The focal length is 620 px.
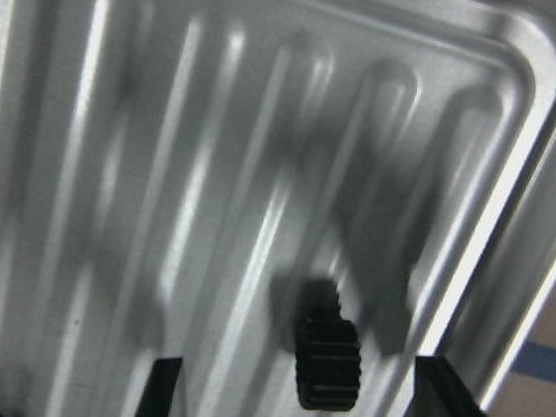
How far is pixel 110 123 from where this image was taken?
0.140 meters

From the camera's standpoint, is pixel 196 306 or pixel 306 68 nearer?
pixel 306 68

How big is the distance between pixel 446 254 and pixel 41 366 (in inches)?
4.33

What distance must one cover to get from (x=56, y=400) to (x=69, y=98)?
3.37 inches

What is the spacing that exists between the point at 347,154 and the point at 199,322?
5.9 cm

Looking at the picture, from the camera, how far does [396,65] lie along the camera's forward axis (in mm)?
136

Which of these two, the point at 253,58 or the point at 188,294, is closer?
the point at 253,58

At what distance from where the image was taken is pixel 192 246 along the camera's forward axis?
15.3 cm

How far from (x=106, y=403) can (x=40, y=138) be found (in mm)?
76

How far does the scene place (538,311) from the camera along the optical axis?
15.5 centimetres

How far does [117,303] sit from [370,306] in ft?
0.213

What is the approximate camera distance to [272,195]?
0.148 meters

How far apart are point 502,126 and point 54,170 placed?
0.105 metres

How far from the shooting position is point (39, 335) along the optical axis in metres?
0.162

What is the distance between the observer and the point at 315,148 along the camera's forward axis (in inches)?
5.66

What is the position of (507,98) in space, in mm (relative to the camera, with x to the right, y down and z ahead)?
(52, -25, 140)

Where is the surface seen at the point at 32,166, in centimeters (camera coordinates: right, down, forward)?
(-5.8, -1.0, 14.3)

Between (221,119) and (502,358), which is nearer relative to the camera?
(221,119)

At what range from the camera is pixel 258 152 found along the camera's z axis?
14.4 cm

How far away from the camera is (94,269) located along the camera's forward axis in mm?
155

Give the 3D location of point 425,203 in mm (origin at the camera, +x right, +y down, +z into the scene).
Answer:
(35, -1, 150)
